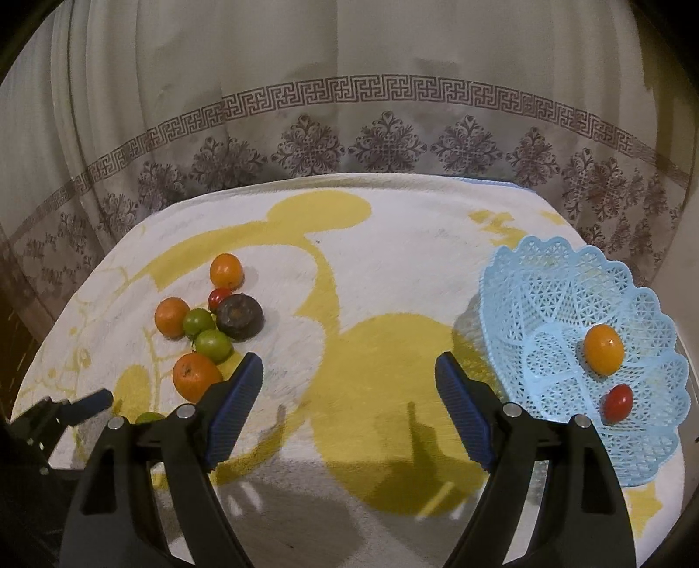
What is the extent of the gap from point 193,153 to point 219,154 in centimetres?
6.5

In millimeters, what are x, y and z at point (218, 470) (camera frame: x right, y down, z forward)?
(-87, 125, 136)

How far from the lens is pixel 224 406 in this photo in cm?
7.7

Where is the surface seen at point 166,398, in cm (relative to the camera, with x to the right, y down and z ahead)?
(-15.2, 9.4, 17.5)

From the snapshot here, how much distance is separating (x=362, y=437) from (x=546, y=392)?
13.4cm

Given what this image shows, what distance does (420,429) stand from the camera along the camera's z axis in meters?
0.151

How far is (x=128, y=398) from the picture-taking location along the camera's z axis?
0.555 ft

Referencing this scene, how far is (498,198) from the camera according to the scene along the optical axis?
332 mm

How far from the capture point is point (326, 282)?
26.0cm

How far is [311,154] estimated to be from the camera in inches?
18.73

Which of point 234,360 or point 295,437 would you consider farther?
point 234,360

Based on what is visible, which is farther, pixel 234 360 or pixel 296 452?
pixel 234 360

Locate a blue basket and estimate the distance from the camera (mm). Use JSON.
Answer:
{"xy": [568, 306], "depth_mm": 186}

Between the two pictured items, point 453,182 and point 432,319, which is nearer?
point 432,319

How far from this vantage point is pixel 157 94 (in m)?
0.329

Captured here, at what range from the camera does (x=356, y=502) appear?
0.121 metres

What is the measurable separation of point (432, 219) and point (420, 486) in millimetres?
285

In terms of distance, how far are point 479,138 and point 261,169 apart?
428mm
